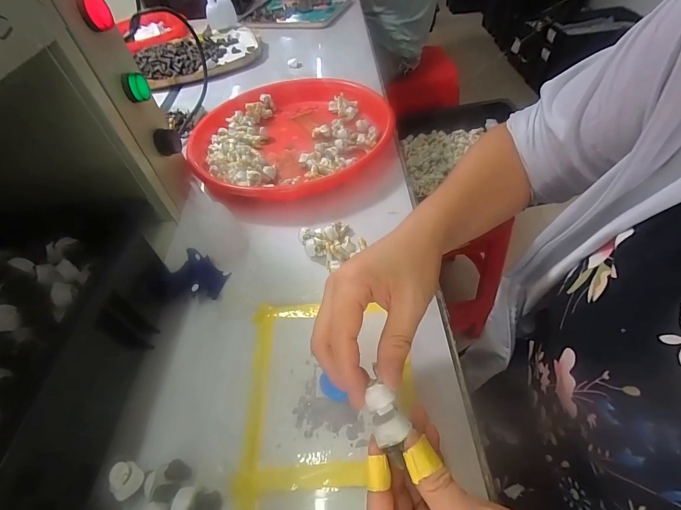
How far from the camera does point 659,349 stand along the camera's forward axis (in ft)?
0.598

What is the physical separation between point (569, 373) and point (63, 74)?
462 millimetres

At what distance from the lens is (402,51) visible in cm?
115.3

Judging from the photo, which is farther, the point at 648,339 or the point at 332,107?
the point at 332,107

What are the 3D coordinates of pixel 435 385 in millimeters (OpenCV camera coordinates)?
(75, 103, 268)

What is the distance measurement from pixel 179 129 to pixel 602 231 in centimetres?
60.8

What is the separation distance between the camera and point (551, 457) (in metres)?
0.260

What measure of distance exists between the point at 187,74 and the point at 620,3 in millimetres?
2533

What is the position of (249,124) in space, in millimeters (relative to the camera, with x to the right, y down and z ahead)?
(-148, -213, 554)

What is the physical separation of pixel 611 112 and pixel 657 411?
18.9 centimetres

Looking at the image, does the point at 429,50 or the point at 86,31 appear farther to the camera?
the point at 429,50

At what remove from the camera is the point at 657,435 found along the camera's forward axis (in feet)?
0.588

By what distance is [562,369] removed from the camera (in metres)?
0.242

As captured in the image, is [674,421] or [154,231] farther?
[154,231]

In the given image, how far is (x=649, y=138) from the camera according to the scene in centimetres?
19.7

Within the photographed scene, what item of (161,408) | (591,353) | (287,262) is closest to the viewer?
(591,353)

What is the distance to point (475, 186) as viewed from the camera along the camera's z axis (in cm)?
30.7

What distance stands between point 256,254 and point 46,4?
0.870 feet

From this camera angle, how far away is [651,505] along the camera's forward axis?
0.179 m

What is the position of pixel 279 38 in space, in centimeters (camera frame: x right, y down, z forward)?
(-15.0, -53.5, 84.0)

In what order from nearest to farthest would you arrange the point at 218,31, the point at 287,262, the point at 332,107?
the point at 287,262, the point at 332,107, the point at 218,31

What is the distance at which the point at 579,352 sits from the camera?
0.741ft

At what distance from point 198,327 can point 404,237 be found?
8.98 inches
